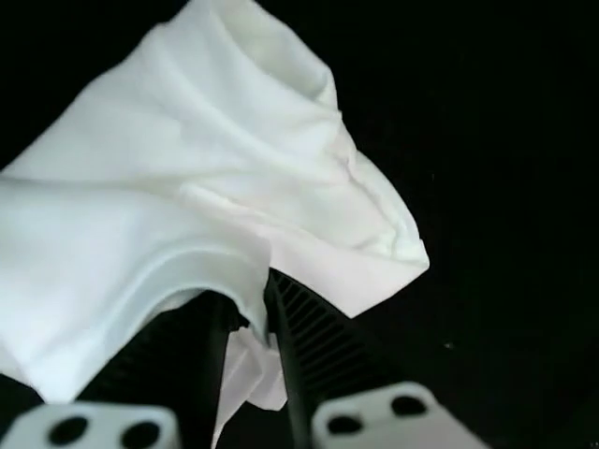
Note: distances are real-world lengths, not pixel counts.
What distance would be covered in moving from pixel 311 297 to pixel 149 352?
4.7 centimetres

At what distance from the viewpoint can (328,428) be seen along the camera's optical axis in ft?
0.261

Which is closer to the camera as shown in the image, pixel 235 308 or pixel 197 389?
pixel 197 389

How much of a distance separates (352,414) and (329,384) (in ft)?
0.034

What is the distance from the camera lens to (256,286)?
137 mm

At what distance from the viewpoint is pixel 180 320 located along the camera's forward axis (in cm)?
11.1

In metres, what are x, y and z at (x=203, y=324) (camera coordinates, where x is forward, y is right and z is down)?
(0.113, -0.023, 0.028)

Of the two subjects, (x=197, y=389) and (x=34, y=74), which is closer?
(x=197, y=389)

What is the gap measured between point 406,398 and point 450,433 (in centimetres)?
1.1

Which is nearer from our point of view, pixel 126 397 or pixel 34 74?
pixel 126 397

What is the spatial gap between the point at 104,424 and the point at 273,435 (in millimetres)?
174

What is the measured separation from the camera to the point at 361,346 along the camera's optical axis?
102mm

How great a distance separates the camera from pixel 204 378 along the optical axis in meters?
0.096

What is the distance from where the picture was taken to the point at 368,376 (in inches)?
3.65

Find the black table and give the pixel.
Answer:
(505, 140)

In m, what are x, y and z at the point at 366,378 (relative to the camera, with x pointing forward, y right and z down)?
(0.092, 0.017, 0.035)

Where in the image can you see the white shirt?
(188, 187)

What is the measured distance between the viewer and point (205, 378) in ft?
0.317

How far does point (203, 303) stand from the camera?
120 mm
